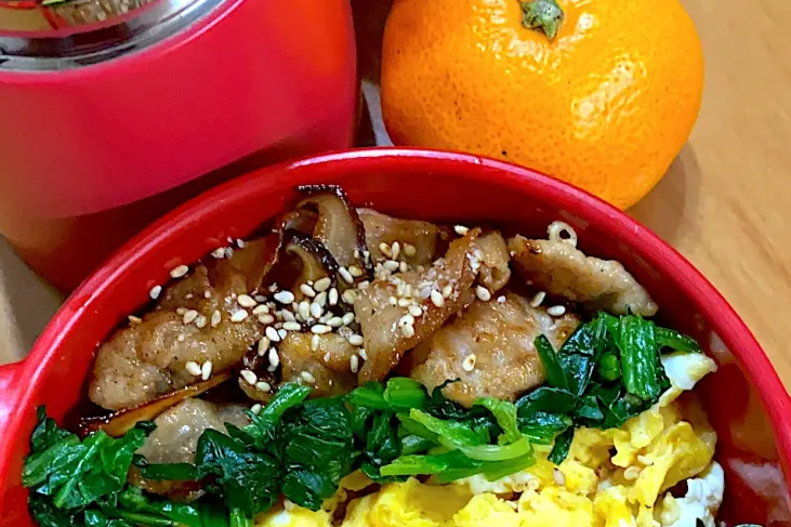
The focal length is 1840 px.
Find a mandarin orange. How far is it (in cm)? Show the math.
Position in the image: (544, 56)
Endpoints: (390, 21), (700, 93)
Size in pixels = √((700 - 390)² + (93 - 21)²) = 318 px
Actual size ≈ 6.3 cm
Distance = focal length × actual size / size in pixels = 1840 × 6.3 / 318 = 36.5 cm
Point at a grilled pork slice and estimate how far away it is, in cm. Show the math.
Position in the image: (184, 332)
Endpoints: (95, 405), (273, 259)
Size in pixels = √((273 - 95)² + (405 - 259)²) = 230 px
Actual size ≈ 4.5 cm
Distance = focal length × actual size / size in pixels = 1840 × 4.5 / 230 = 36.0 cm
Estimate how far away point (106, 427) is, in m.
0.361
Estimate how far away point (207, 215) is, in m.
0.348
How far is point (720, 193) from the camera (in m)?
0.403
